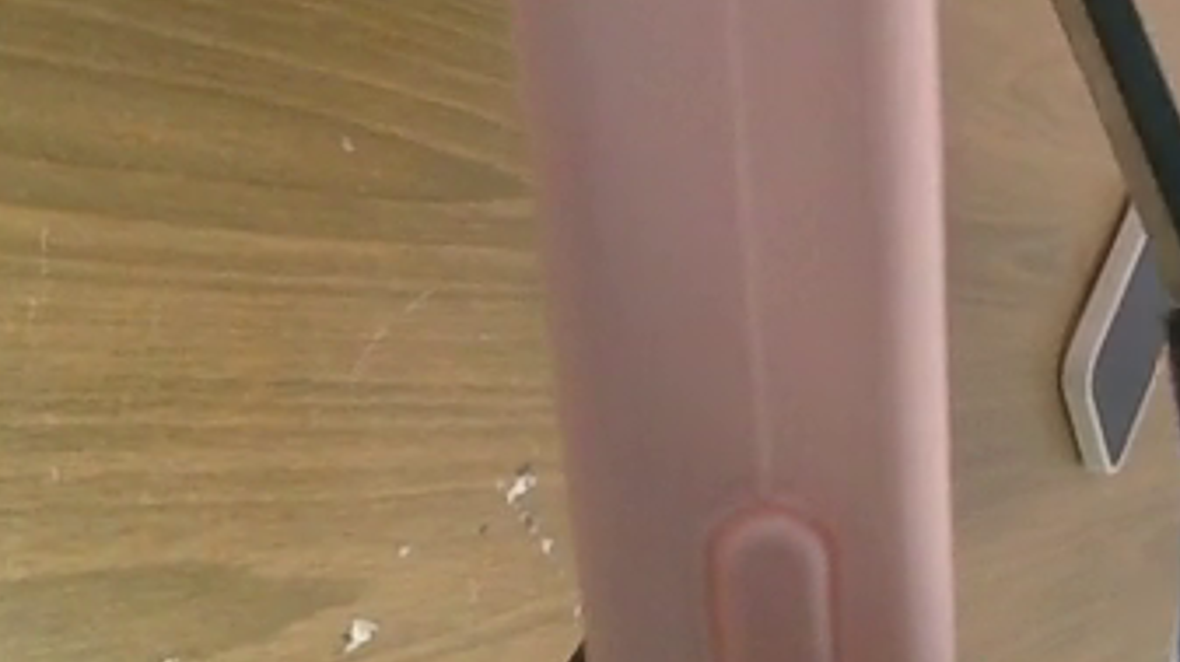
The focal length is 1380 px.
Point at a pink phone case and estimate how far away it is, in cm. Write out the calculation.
Pixel: (737, 110)
Edges: (544, 219), (943, 199)
Apparent size = sqrt((943 - 544)^2 + (219 - 199)^2) = 400 px
Real size: about 1.4 cm
Distance from the camera = focal length * real size / apparent size = 1380 * 1.4 / 400 = 4.8 cm
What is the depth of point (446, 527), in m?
0.271
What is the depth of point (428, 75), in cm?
25.3
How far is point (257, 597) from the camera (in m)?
0.235
